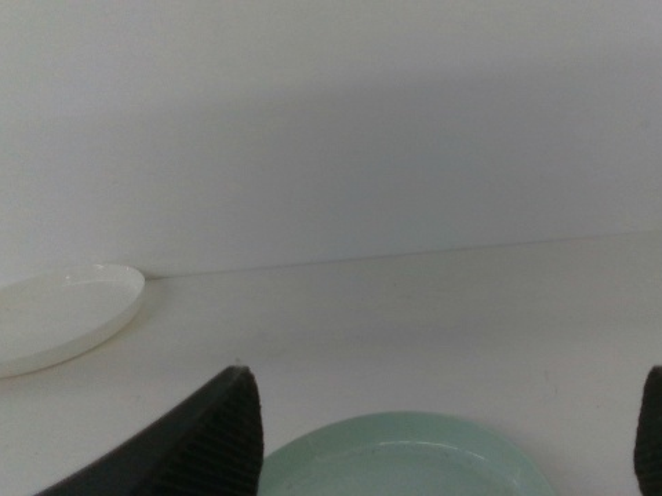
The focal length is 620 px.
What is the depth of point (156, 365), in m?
0.518
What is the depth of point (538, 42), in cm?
57.3
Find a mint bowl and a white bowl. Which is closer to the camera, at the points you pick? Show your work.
Mint bowl: at (404, 462), depth: about 37.6 cm
White bowl: at (44, 317), depth: about 62.4 cm
Comparison: 37.6 < 62.4
Closer to the camera: mint bowl
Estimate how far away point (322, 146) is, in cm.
61.8
